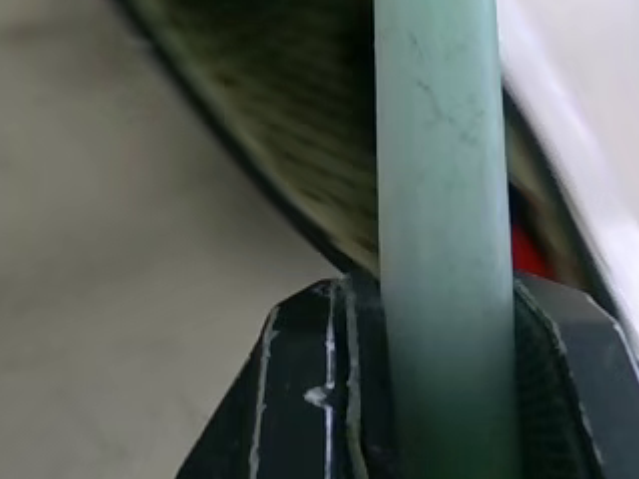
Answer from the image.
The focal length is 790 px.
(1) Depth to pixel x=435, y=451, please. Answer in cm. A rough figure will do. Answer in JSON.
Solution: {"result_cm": 8}
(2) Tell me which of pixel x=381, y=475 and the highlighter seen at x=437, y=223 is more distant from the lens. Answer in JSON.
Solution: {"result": "highlighter seen at x=437, y=223"}
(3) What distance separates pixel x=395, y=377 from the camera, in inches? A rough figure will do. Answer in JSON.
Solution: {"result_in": 3}
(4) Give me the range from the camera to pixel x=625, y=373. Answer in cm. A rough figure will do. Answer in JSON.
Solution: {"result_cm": 7}
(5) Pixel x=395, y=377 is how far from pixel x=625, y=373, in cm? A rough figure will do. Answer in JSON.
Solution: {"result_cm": 2}
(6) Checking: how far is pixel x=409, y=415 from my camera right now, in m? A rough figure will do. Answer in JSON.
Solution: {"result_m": 0.08}
